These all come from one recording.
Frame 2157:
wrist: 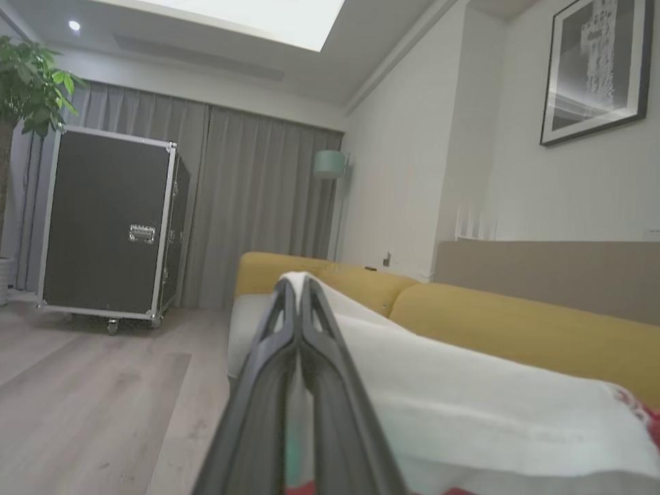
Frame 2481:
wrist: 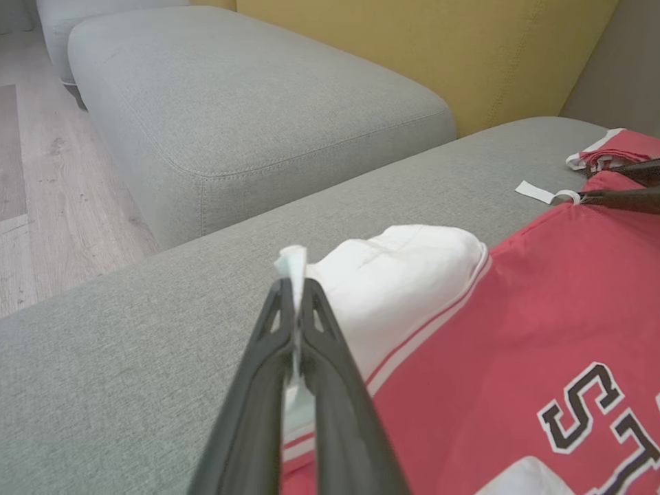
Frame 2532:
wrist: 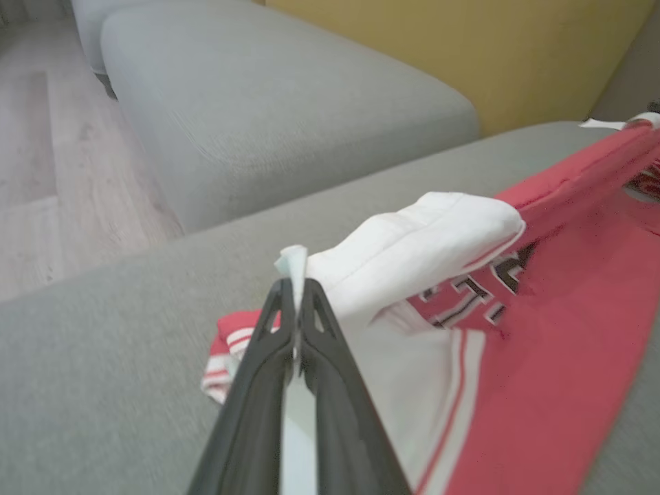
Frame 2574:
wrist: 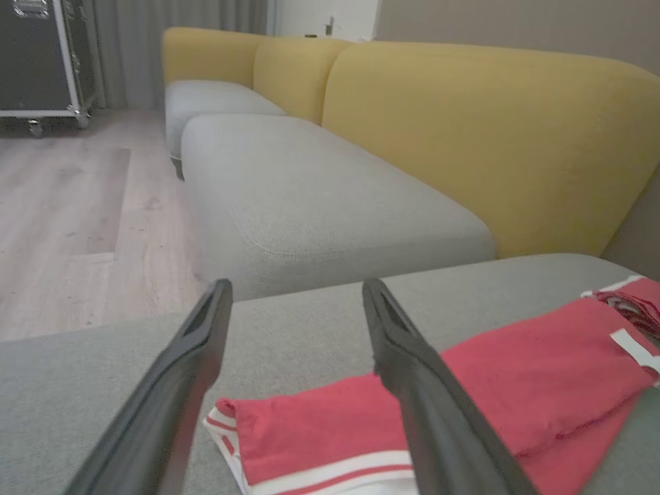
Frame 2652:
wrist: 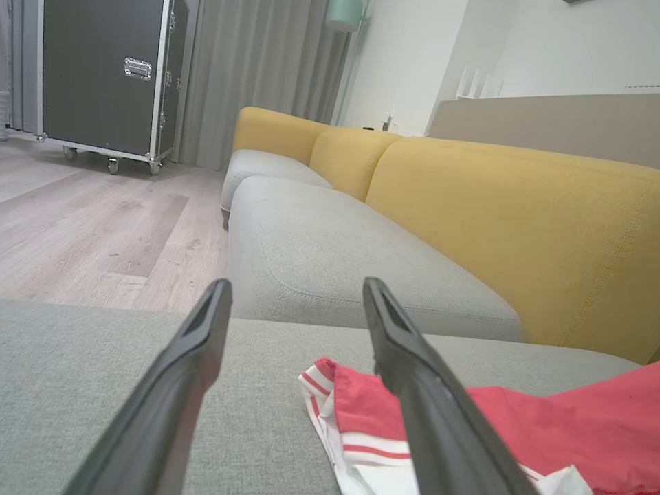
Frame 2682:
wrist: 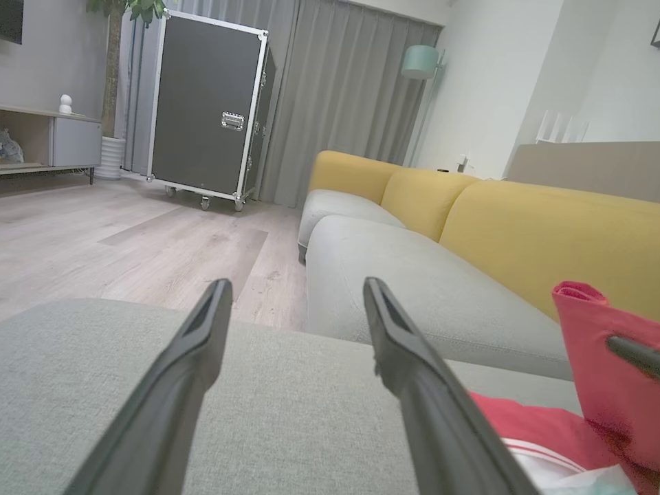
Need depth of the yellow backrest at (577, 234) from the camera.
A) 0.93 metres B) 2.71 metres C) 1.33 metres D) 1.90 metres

A

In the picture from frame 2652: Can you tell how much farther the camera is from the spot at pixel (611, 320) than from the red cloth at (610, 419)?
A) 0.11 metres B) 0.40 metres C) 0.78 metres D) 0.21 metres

B

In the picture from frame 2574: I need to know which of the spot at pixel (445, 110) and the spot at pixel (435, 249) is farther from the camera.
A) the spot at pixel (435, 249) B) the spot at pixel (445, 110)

B

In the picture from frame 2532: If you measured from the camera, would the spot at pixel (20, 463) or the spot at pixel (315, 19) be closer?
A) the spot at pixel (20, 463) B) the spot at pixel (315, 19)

A

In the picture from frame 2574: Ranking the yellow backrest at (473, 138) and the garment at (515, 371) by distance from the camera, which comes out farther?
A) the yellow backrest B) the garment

A

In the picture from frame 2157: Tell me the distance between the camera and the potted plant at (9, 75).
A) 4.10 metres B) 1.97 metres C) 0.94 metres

B

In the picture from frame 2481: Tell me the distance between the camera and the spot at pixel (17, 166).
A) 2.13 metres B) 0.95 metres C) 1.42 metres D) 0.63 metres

B

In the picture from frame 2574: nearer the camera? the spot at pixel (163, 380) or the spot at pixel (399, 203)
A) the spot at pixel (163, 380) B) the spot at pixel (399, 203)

A

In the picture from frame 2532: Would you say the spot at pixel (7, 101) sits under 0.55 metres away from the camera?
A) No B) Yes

A

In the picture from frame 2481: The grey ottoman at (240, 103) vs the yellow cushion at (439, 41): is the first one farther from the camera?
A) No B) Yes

A

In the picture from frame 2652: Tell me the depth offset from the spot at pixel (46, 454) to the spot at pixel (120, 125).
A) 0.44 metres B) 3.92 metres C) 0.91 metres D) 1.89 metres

D

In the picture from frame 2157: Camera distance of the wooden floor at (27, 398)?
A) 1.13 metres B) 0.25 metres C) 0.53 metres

A

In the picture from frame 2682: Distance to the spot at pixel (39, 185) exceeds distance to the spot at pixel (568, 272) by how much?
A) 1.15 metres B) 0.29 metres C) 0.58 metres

A

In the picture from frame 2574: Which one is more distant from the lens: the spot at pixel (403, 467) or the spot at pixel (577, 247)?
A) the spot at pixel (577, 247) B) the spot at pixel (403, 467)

A

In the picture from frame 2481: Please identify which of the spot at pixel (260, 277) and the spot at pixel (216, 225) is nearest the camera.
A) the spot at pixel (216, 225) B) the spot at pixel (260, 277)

B

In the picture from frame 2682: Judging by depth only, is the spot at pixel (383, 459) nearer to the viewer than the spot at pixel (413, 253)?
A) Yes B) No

A

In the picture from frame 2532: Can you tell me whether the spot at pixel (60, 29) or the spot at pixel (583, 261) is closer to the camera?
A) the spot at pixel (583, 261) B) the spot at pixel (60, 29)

A

